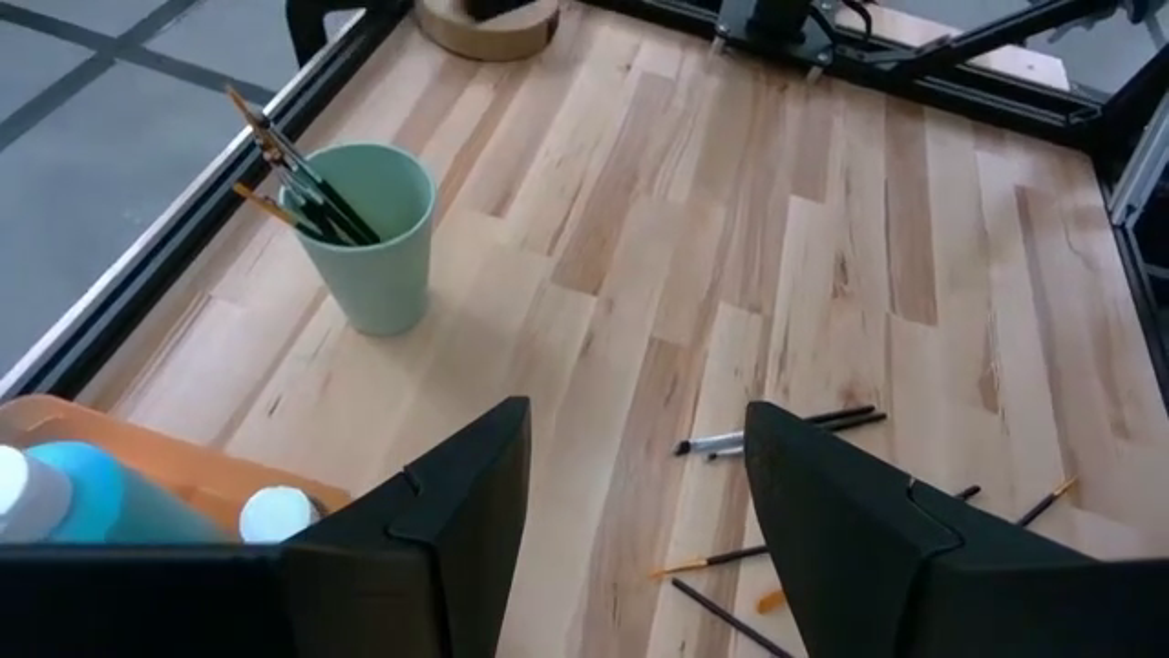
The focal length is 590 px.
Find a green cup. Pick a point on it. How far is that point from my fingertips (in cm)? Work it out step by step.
Where the fingertips would meet: pixel (643, 437), depth ≈ 11.0 cm
Green cup: pixel (375, 275), depth ≈ 33.3 cm
Ahead = object depth - fingertip depth = 33.3 - 11.0 = 22.3 cm
Right of the fingertips ≈ -13.0 cm
Down from the fingertips ≈ -5.2 cm
Straight-line distance = √(ahead² + right² + down²) = √(22.3² + (-13.0)² + (-5.2)²) = 26.3 cm
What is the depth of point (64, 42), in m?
1.72
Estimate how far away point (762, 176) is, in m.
0.54
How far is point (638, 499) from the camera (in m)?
0.36
